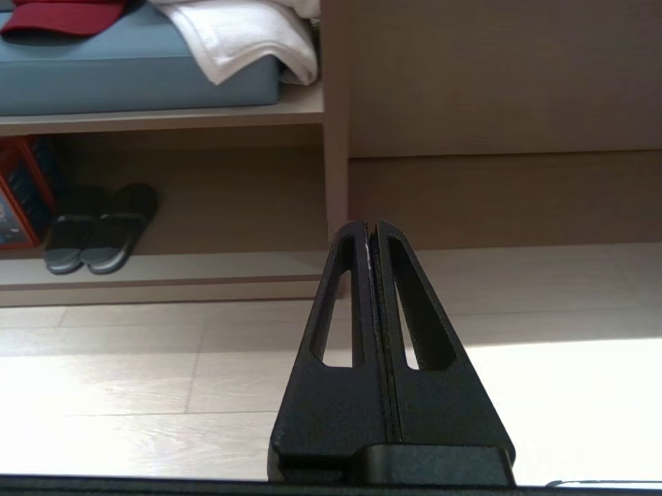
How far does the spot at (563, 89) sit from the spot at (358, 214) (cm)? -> ~65.2 cm
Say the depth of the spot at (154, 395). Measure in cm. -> ~80.6 cm
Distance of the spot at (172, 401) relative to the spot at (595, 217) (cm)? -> ~105.7 cm
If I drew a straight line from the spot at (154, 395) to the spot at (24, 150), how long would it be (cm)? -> ~60.3 cm
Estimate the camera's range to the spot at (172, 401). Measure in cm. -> ~79.7 cm
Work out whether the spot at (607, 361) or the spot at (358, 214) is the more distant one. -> The spot at (358, 214)
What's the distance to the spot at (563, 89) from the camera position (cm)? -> ~118.9 cm
